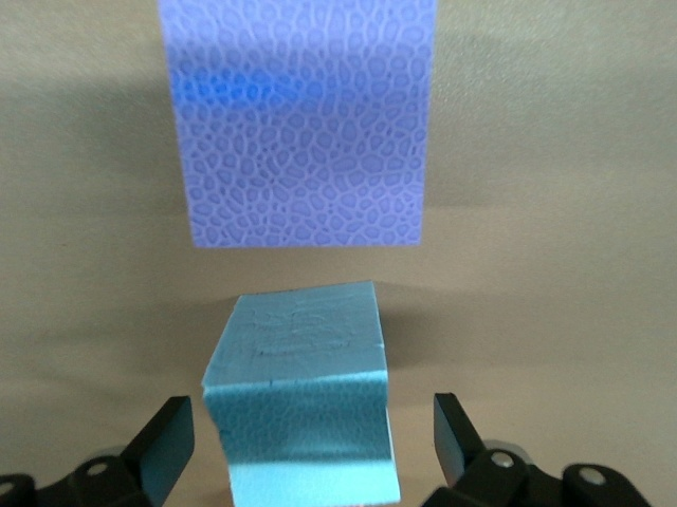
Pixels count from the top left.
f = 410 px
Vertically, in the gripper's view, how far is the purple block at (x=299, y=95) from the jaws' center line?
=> 4.1 inches up
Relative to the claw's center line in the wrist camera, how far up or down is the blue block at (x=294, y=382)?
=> 1.0 inches up
